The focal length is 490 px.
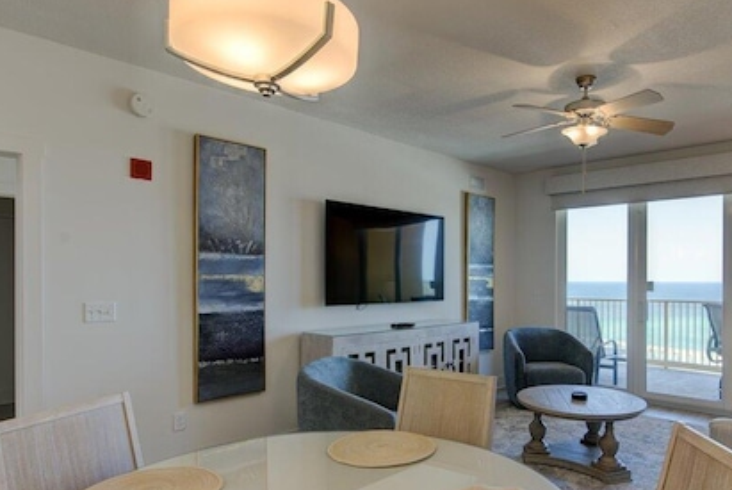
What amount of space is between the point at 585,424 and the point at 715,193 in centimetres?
247

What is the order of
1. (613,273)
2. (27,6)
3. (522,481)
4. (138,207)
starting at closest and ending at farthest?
(522,481), (27,6), (138,207), (613,273)

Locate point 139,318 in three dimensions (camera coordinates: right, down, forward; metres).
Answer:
(-1.33, 0.45, 3.08)

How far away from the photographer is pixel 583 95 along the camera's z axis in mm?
3084

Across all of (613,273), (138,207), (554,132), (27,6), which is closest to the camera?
(27,6)

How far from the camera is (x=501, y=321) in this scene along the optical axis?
558cm

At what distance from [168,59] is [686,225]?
4595mm

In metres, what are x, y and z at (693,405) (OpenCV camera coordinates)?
(3.16, 1.54, 4.35)

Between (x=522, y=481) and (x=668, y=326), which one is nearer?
(x=522, y=481)

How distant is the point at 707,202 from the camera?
444 cm

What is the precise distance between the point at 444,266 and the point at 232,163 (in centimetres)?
234

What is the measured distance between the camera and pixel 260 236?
11.8ft

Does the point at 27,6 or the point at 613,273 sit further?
the point at 613,273

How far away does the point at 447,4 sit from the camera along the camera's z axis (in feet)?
7.58

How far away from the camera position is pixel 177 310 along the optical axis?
127 inches

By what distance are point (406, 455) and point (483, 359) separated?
13.1 ft

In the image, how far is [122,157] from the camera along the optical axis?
311 centimetres

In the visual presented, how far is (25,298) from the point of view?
2724mm

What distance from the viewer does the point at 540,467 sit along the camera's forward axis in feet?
10.00

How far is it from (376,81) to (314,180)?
104 centimetres

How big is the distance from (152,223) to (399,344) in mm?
1994

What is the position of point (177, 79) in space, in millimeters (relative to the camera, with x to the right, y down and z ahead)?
(-1165, -1027, 3358)

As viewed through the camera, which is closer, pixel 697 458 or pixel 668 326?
pixel 697 458
